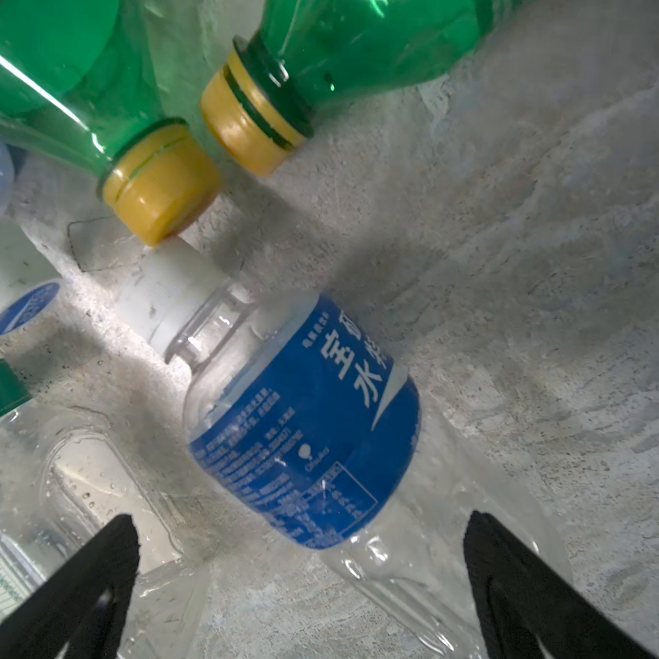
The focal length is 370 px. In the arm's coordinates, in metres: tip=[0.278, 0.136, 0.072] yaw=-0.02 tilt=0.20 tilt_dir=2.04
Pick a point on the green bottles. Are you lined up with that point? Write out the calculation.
Green bottles: pixel (29, 73)
Spot straight below the gripper: (296, 519)
Error right in the image ≈ -0.063 m
Error up in the image ≈ 0.103 m
Image right, in the arm's axes = (cos(yaw), sin(yaw)) = (cos(-0.02), sin(-0.02)) = (1.000, -0.020)
Image up, in the arm's axes = (-sin(yaw), cos(yaw)) = (0.020, 1.000)
Move = error right × image right + error up × image up = -0.063 × (1.000, -0.020) + 0.103 × (0.020, 1.000) = (-0.061, 0.104) m
Goal = tip + move = (0.278, 0.136) + (-0.061, 0.104) = (0.217, 0.240) m
Distance to move = √((-0.061)² + 0.104²) = 0.121 m
Lined up (within 0.02 m)? 0.121 ≥ 0.02, so no
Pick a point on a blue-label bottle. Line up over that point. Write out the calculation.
Blue-label bottle: pixel (304, 433)
Spot straight below the gripper: (296, 519)
Error right in the image ≈ 0.002 m
Error up in the image ≈ 0.025 m
Image right, in the arm's axes = (cos(yaw), sin(yaw)) = (cos(-0.02), sin(-0.02)) = (1.000, -0.020)
Image up, in the arm's axes = (-sin(yaw), cos(yaw)) = (0.020, 1.000)
Move = error right × image right + error up × image up = 0.002 × (1.000, -0.020) + 0.025 × (0.020, 1.000) = (0.003, 0.025) m
Goal = tip + move = (0.278, 0.136) + (0.003, 0.025) = (0.281, 0.161) m
Distance to move = √(0.003² + 0.025²) = 0.025 m
Lined up before the move (within 0.02 m)? 0.025 ≥ 0.02, so no
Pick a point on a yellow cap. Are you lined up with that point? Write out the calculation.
Yellow cap: pixel (161, 183)
Spot straight below the gripper: (296, 519)
Error right in the image ≈ -0.036 m
Error up in the image ≈ 0.080 m
Image right, in the arm's axes = (cos(yaw), sin(yaw)) = (cos(-0.02), sin(-0.02)) = (1.000, -0.020)
Image up, in the arm's axes = (-sin(yaw), cos(yaw)) = (0.020, 1.000)
Move = error right × image right + error up × image up = -0.036 × (1.000, -0.020) + 0.080 × (0.020, 1.000) = (-0.034, 0.081) m
Goal = tip + move = (0.278, 0.136) + (-0.034, 0.081) = (0.244, 0.217) m
Distance to move = √((-0.034)² + 0.081²) = 0.088 m
Lined up (within 0.02 m)? 0.088 ≥ 0.02, so no
